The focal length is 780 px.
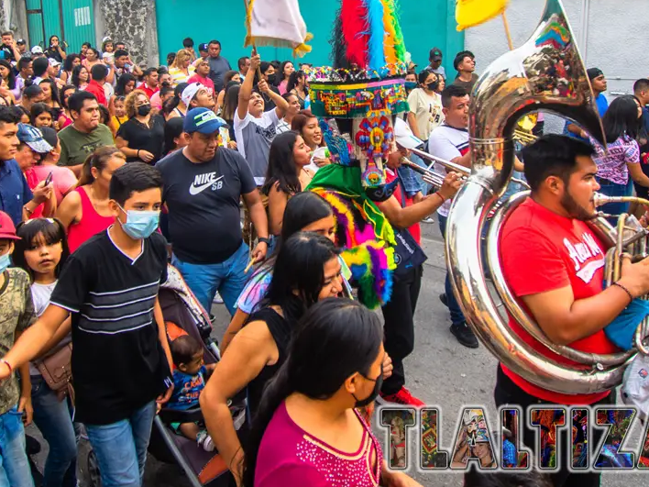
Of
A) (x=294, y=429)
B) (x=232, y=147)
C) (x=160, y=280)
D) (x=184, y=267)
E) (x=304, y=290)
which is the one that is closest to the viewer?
(x=294, y=429)

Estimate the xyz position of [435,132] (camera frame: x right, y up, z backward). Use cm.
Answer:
(87, 87, -617)

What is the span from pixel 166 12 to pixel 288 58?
4.47m

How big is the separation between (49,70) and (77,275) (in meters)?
9.87

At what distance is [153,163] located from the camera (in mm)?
6241

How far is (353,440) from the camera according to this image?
1.98 metres

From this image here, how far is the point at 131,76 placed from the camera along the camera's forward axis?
1104 cm

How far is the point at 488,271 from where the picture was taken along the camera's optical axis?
2912mm

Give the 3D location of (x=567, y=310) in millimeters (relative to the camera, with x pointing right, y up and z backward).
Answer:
(831, -229, -2718)

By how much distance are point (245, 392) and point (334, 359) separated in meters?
1.45

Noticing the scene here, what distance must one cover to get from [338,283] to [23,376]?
54.8 inches

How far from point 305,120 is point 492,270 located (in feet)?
9.64

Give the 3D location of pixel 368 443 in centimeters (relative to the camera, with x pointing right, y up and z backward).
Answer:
(11, -52, -205)

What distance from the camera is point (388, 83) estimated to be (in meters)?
4.20

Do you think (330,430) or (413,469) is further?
(413,469)

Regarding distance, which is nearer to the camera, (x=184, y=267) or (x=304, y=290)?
(x=304, y=290)

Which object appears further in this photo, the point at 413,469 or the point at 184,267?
the point at 184,267

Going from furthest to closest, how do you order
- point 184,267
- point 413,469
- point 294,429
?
point 184,267 > point 413,469 > point 294,429

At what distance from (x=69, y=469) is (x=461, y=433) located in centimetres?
185

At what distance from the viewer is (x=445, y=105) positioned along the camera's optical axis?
22.1ft

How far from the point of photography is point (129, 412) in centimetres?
313

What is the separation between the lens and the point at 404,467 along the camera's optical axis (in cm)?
392

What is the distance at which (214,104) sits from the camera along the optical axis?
9.43 metres
